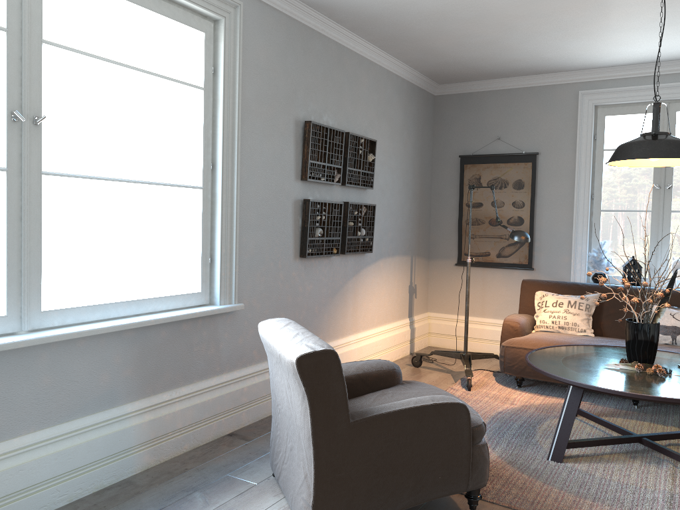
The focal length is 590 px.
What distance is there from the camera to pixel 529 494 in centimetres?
280

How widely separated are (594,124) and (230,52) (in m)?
3.62

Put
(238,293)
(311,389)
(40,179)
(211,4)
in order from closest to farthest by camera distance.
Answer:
(311,389)
(40,179)
(211,4)
(238,293)

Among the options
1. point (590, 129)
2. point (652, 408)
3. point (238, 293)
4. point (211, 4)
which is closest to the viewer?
point (211, 4)

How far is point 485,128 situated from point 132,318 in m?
4.22

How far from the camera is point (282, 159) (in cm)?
394

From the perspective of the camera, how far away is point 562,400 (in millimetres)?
4347

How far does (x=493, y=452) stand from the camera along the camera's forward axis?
3.31m

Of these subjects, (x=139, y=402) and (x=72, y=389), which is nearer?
(x=72, y=389)

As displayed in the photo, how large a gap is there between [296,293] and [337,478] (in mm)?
1982

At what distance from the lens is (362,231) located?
483cm

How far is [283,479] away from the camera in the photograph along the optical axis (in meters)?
2.65

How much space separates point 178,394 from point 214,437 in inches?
16.1

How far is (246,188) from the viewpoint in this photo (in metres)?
3.64

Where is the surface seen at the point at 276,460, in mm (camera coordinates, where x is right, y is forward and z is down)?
(-302, 2805, 997)

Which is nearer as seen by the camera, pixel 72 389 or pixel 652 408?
pixel 72 389

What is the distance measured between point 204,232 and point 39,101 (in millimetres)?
1149

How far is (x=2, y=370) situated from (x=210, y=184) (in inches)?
58.2

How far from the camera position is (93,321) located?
2.80 m

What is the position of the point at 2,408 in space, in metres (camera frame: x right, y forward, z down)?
(-1.37, 2.38, 0.64)

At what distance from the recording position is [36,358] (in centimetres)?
250

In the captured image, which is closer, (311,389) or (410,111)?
(311,389)

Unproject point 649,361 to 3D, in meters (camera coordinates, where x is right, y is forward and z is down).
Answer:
(1.76, 3.35, 0.63)
